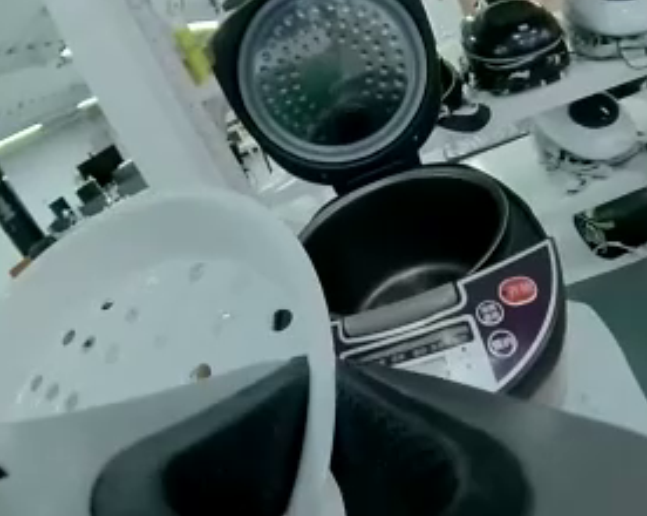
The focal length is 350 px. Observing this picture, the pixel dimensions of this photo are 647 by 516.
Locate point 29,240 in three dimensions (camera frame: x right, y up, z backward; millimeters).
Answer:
(-5080, 108, -5118)

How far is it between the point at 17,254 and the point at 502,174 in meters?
4.87

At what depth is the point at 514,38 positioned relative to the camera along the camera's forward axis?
842 mm

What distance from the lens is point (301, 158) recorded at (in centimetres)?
46.5

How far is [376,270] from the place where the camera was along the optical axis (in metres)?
0.48

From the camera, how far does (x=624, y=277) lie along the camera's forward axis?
114.0cm

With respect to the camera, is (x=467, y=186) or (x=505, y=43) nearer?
(x=467, y=186)

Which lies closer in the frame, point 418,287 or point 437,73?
point 437,73

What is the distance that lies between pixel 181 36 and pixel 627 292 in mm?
1793

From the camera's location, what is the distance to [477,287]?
223 mm

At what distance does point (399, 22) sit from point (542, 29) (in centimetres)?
82.4

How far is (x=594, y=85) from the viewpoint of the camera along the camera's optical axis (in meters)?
0.81

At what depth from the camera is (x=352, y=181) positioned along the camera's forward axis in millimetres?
481

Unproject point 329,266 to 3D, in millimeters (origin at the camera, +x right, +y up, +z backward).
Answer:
(7, -11, -449)

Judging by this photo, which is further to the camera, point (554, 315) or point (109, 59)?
point (109, 59)

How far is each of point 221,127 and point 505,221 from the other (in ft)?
3.43

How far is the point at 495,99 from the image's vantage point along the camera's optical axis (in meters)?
0.98

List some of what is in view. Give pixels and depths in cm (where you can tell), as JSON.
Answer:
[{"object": "tray", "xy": [139, 315]}, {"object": "cooker", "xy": [444, 261], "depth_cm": 47.2}]
